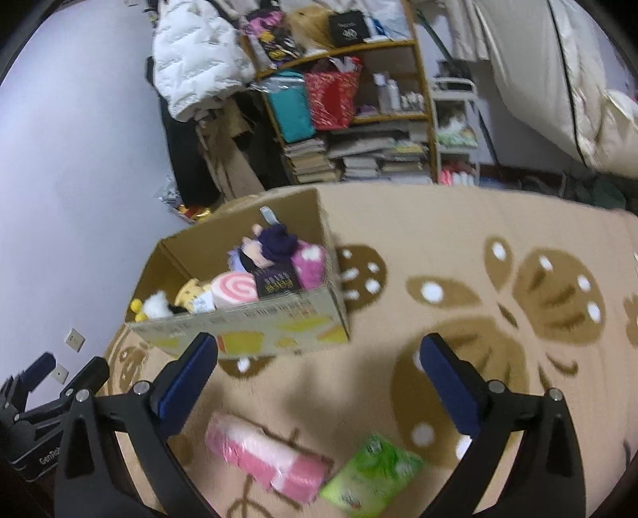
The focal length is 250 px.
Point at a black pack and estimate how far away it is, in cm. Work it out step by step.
Location: (277, 283)
Endpoints: (256, 286), (298, 275)
Size in the image = √((298 - 256)² + (286 - 275)²) = 43 px
Actual size ≈ 4.5 cm
Distance from the camera = focal length · actual size / size in the image = 250 · 4.5 / 43 = 26.2 cm
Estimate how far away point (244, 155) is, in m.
1.058
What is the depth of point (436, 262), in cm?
29.6
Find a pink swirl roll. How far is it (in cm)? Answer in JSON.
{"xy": [233, 291], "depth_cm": 26.2}
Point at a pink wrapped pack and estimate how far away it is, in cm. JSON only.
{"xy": [267, 462], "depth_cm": 16.8}
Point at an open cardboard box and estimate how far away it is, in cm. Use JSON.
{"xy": [247, 331], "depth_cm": 21.9}
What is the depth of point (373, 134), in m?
0.991
